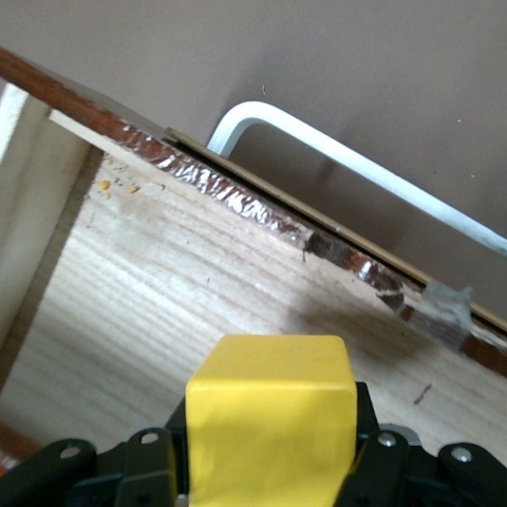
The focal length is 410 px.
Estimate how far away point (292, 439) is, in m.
0.118
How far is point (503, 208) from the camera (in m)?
0.310
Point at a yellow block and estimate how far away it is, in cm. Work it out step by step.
Pixel: (271, 398)
Edges: (187, 421), (355, 421)
Span in pixels = 355 − 187 = 168 px
Physical span ≈ 4.8 cm
Depth = focal length × physical span ÷ span in pixels = 410 × 4.8 ÷ 168 = 11.7 cm
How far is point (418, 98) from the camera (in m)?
0.305
